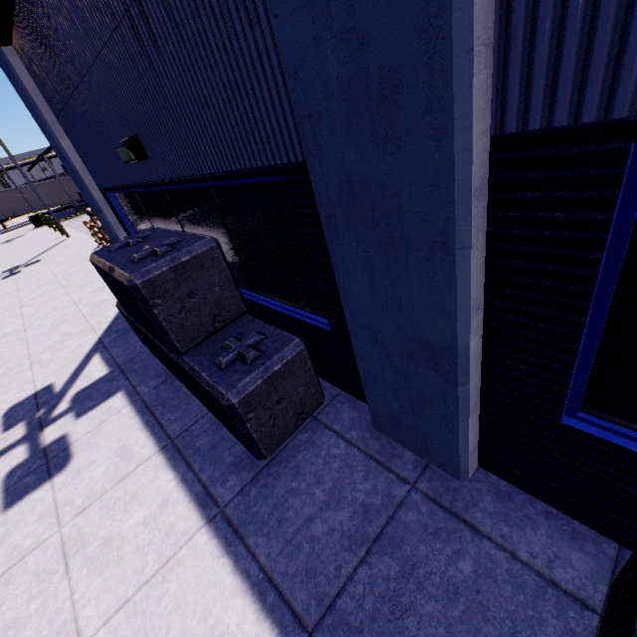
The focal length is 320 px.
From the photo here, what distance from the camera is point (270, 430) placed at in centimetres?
315

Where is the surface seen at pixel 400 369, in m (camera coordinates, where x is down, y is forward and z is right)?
(0.38, 2.37, 0.61)

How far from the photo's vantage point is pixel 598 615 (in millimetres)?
1870

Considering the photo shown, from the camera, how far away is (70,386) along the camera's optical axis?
5.43 meters

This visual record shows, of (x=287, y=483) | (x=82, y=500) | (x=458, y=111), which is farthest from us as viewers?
(x=82, y=500)

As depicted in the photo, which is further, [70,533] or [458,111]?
[70,533]

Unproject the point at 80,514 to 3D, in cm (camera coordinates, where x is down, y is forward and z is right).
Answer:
(204, 332, -249)

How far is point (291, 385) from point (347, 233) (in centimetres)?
177

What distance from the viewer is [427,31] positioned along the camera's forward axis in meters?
1.13

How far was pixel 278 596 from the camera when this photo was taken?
2.33 m

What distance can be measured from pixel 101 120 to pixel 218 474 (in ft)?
16.4

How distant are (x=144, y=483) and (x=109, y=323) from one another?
4.97 m

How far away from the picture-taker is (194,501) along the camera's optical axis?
123 inches

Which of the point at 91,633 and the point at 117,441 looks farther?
the point at 117,441

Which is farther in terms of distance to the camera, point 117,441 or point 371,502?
point 117,441

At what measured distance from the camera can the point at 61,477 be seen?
3807 mm

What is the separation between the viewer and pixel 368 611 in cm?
214

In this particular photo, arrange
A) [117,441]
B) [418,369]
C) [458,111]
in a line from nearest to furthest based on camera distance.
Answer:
[458,111], [418,369], [117,441]

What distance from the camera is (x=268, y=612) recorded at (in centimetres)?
227

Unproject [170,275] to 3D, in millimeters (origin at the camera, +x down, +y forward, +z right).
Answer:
(-421, 3098, -1438)

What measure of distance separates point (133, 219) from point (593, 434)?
25.7ft

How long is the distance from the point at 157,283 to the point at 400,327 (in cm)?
231

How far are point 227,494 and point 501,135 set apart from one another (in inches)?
136
